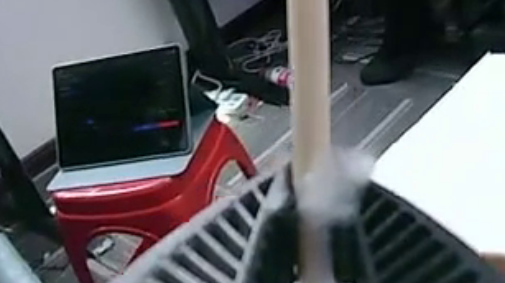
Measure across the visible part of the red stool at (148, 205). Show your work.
Actual size ≈ 34.4 cm
Endpoints: (65, 247), (248, 155)
Size in pixels = √((248 - 65)² + (247 - 155)²) = 205 px
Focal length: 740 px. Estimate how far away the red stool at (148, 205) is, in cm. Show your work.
Distance from the camera = focal length · actual size / size in pixels = 740 · 34.4 / 205 = 124.2 cm
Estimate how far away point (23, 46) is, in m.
1.988
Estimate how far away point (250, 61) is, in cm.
233.0
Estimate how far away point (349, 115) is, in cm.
199.2
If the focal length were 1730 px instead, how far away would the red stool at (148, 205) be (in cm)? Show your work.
Distance from the camera = focal length · actual size / size in pixels = 1730 · 34.4 / 205 = 290.3 cm
